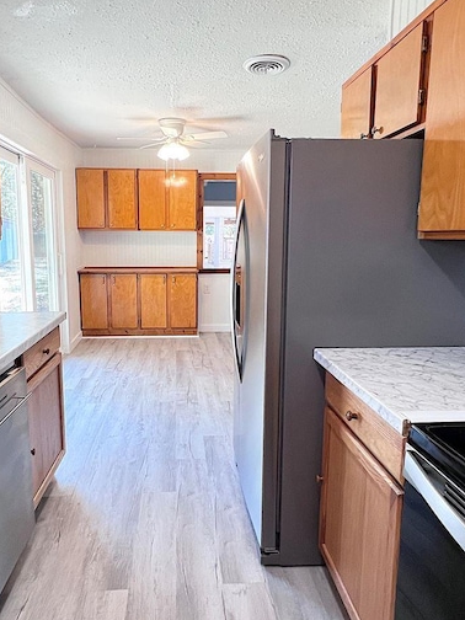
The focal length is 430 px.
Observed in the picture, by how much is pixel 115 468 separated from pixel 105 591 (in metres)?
0.91

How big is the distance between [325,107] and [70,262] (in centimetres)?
333

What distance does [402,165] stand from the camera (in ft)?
5.39

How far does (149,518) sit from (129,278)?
12.6 feet

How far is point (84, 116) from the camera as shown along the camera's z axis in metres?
4.05

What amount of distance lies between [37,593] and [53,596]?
7 cm

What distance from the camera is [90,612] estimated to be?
1.56 meters

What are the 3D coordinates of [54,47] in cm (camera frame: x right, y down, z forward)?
(-115, -169, 261)

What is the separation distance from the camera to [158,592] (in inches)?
65.9

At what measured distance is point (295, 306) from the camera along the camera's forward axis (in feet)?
5.51

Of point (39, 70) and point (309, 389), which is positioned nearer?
point (309, 389)

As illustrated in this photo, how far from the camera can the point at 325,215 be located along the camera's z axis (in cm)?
164

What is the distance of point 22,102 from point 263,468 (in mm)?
3535

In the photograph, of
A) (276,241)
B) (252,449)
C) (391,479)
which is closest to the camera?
(391,479)

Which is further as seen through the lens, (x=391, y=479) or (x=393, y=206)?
(x=393, y=206)

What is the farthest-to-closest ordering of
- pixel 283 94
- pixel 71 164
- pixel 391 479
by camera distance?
1. pixel 71 164
2. pixel 283 94
3. pixel 391 479

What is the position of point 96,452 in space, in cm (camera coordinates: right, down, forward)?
(-89, 92, 271)

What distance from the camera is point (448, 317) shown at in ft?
5.81

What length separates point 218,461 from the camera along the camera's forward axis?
2.67 metres

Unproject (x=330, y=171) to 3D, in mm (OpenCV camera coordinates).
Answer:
(355, -518, 1623)

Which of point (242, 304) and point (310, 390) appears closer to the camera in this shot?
point (310, 390)

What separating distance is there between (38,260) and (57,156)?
3.90 feet

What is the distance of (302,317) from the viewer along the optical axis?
1692mm
